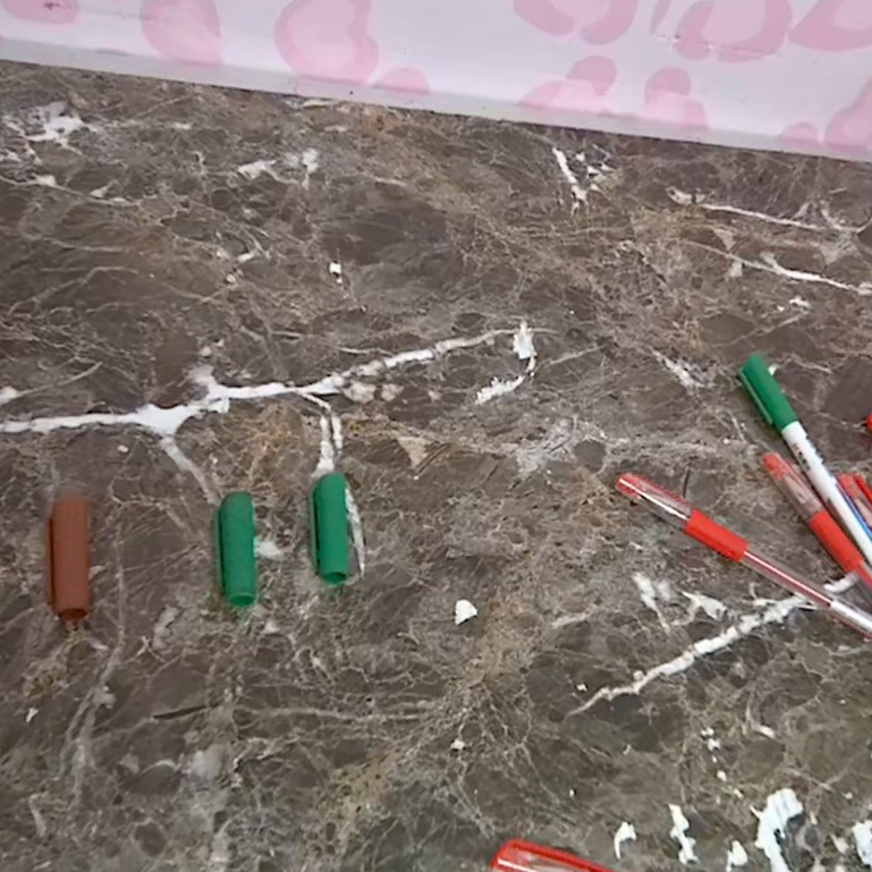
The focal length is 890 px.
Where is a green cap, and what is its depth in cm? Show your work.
Location: (329, 510)
Edges: (327, 474), (335, 586)
Span in the image = √((335 - 327)² + (586 - 474)²) = 112 px
Real span ≈ 4.4 cm
Depth = focal length · real span / span in the image = 890 · 4.4 / 112 = 35.0 cm
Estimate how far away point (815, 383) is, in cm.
48.8
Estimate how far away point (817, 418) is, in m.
0.477
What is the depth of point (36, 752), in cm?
29.3
